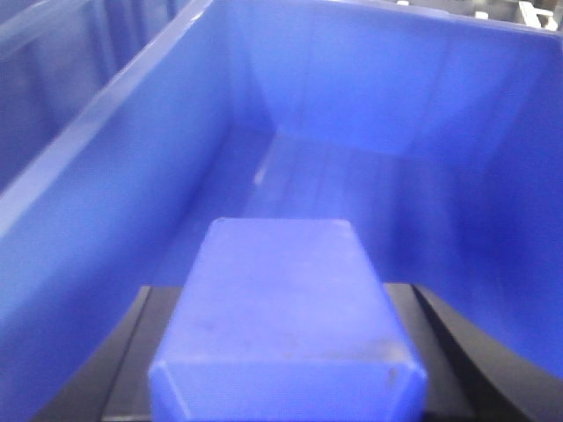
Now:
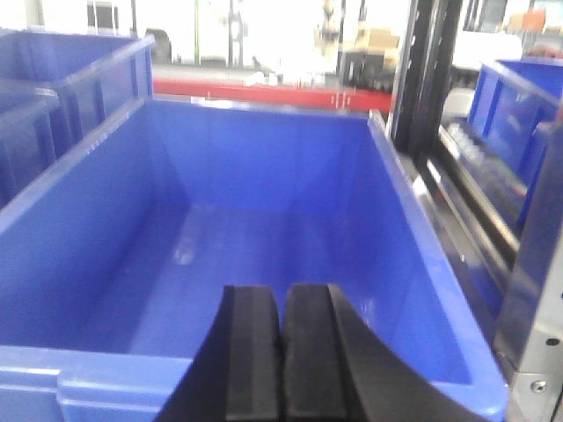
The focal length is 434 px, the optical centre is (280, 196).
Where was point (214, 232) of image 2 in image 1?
[303, 179]
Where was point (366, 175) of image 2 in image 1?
[547, 132]
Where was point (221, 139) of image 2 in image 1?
[327, 49]
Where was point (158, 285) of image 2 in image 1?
hidden
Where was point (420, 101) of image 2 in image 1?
out of view
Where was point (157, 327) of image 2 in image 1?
hidden
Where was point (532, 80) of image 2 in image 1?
out of view
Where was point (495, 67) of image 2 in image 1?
out of view
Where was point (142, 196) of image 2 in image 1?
[216, 121]
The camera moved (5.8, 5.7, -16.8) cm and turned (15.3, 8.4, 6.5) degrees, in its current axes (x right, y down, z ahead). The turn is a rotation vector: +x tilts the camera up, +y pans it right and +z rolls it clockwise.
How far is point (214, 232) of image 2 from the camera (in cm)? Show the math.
Same point in image 1: (303, 179)
Lens distortion: small
With the camera's turn undone = (303, 179) rotated by (-15.3, -8.4, -6.5) degrees = (243, 298)
Parallax in y = 298 - 232 = 66 px
Pixels from centre = 298 - 196 = 102 px
Depth = (focal length * move down - pixels from centre * move ahead) / parallax = (434 * 5.7 - 102 * (-16.8)) / 66 = (2473.8 - (-1713.6)) / 66 = 4187.4 / 66 = 63.4 cm
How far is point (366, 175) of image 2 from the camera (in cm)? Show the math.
Same point in image 1: (547, 132)
Lens distortion: small
With the camera's turn undone = (547, 132) rotated by (-15.3, -8.4, -6.5) degrees = (462, 225)
Parallax in x = 462 - 366 = 96 px
Pixels from centre = 462 - 280 = 182 px
Depth = (focal length * move right - pixels from centre * move ahead) / parallax = (434 * 5.8 - 182 * (-16.8)) / 96 = (2517.2 - (-3057.6)) / 96 = 5574.8 / 96 = 58.1 cm
